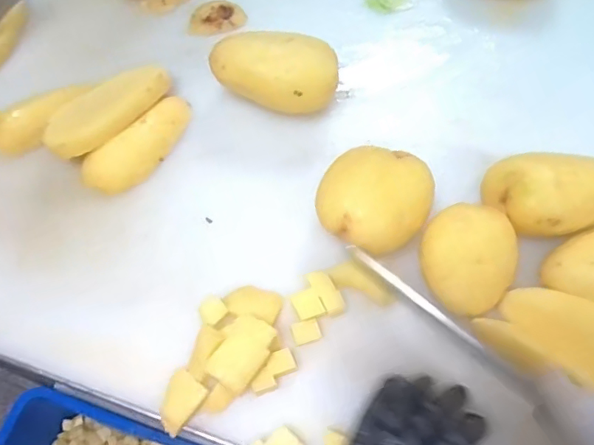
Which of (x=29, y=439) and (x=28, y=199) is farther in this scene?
(x=29, y=439)

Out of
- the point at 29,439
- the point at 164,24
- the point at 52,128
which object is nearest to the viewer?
the point at 52,128

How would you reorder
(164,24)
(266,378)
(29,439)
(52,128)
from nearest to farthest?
(266,378), (52,128), (164,24), (29,439)

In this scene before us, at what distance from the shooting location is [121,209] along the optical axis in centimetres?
53.9

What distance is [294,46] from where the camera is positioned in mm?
544

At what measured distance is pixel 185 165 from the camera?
0.56 meters

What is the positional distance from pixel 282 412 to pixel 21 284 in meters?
0.26

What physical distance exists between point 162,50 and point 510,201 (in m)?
0.41

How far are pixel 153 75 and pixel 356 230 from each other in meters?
0.27

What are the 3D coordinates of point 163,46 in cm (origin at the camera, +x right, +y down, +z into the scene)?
(-15.2, -20.2, 62.6)

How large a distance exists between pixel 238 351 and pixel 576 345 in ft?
0.94

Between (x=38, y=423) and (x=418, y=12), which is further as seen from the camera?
(x=38, y=423)

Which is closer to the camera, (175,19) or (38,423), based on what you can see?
(175,19)

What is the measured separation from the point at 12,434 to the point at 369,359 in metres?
0.86

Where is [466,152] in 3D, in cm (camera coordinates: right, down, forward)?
(18.7, -7.7, 59.3)

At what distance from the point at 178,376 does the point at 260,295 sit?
9.4cm

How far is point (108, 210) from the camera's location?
1.765 feet

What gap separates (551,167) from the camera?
1.593 ft

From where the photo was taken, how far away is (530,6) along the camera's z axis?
682 millimetres

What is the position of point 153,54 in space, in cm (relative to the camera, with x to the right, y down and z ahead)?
(-16.2, -19.1, 62.1)

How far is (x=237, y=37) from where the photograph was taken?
0.54 metres

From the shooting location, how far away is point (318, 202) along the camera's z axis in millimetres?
490

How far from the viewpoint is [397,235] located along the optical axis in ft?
1.57
